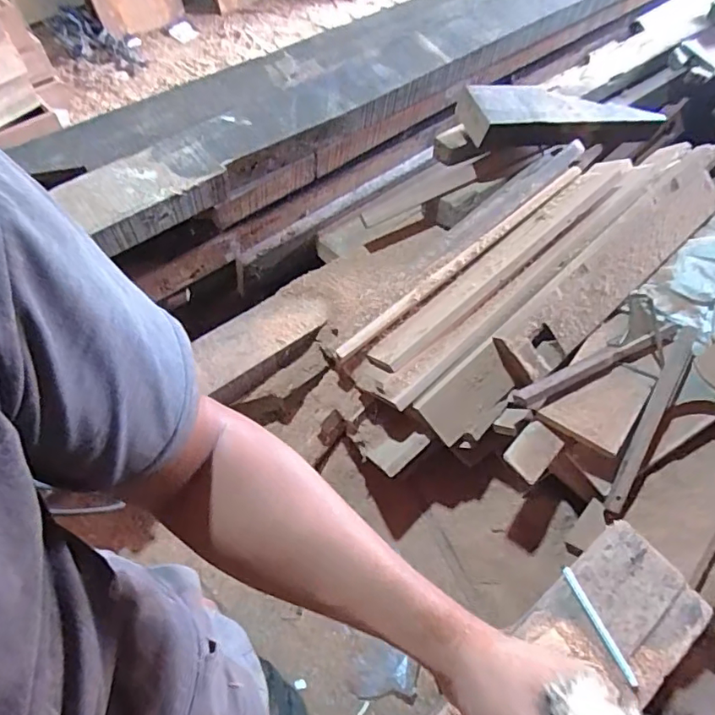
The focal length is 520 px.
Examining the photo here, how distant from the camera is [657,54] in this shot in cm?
134.9

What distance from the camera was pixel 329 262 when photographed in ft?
4.385

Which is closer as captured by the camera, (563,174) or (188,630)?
(188,630)

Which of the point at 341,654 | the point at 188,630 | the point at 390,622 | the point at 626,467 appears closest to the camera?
the point at 390,622

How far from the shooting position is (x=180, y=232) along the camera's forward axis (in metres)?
1.071

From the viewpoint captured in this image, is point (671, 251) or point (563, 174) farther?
point (563, 174)

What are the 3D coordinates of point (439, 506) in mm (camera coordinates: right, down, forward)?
(183, 335, 1176)

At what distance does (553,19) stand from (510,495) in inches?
43.28

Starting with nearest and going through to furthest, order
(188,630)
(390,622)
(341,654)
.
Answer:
(390,622), (188,630), (341,654)

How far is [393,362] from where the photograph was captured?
104.5 cm

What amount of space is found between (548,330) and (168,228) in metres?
0.762

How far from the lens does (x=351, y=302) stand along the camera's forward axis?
3.950 feet

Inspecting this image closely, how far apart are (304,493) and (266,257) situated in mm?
997

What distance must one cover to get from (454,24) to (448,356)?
0.797 m

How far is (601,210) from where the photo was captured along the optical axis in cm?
105.4

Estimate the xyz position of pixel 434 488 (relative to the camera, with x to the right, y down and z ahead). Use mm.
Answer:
(180, 306, 1221)

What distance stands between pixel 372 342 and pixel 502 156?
576mm

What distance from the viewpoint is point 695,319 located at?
37.63 inches

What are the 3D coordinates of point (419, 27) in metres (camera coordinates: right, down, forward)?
(0.149, -0.790, 1.255)

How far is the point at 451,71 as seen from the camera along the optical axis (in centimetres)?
119.3

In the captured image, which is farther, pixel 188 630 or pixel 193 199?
pixel 193 199

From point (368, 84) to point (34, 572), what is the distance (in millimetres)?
1166

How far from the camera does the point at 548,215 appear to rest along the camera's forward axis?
43.63 inches
